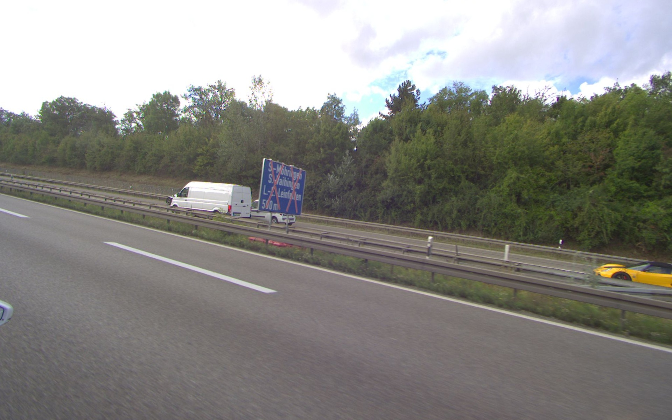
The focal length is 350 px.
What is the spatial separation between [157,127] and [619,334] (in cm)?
6847

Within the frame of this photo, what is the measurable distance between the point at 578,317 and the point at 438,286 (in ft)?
9.68

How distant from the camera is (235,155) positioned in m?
39.0

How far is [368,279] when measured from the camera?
9.16 m

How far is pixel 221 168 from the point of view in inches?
1776

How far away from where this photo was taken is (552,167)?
2891cm

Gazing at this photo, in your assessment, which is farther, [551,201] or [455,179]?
[455,179]

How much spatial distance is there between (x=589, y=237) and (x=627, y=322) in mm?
21133

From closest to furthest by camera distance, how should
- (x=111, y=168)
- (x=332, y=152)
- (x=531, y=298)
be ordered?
(x=531, y=298) < (x=332, y=152) < (x=111, y=168)

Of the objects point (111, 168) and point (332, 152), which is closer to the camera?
point (332, 152)

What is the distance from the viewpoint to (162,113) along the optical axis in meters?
61.3

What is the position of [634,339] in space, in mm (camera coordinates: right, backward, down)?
(5525, -6424, 2150)

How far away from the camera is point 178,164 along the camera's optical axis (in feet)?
154

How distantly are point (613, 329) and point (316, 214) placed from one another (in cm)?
2972

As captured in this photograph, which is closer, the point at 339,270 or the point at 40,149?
the point at 339,270

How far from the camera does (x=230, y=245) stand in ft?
40.4

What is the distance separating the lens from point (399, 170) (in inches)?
1306

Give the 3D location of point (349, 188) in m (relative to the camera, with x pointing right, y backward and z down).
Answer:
(1.24, -35.79, -3.06)

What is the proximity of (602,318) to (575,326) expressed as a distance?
3.38ft

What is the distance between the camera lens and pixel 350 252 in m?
10.1

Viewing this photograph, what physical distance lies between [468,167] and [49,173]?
74.0 meters

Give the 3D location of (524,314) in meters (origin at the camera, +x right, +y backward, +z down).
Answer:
(3.97, -7.32, 1.95)

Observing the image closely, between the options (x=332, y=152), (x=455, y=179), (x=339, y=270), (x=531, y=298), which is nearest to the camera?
(x=531, y=298)
